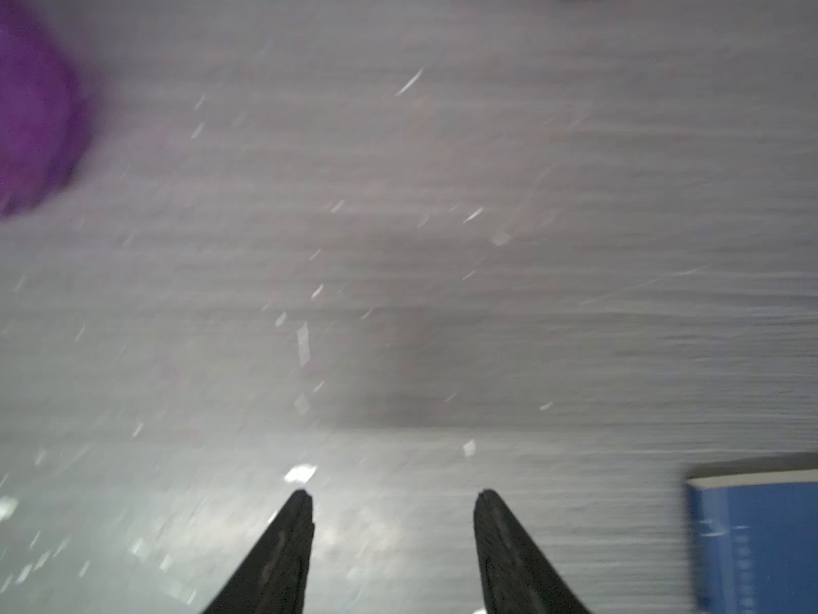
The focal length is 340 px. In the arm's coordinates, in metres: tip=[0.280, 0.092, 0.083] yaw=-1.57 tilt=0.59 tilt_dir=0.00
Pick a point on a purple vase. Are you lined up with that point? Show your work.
Purple vase: at (4, 150)
Where the gripper would land: (395, 441)
Offset right in the picture ≈ -0.175 m
Offset up in the picture ≈ 0.125 m
Picture right, in the arm's axes = (cos(yaw), sin(yaw)) = (cos(-1.57), sin(-1.57)) = (0.001, -1.000)
Picture up, in the arm's axes = (-sin(yaw), cos(yaw)) = (1.000, 0.001)
Move = offset right · picture right + offset up · picture up = -0.175 · (0.001, -1.000) + 0.125 · (1.000, 0.001) = (0.125, 0.175) m
Target = tip + move = (0.280, 0.092) + (0.125, 0.175) = (0.405, 0.267) m
Distance to move = √(0.125² + 0.175²) = 0.215 m
Lined up (within 0.02 m)? 0.215 ≥ 0.02, so no
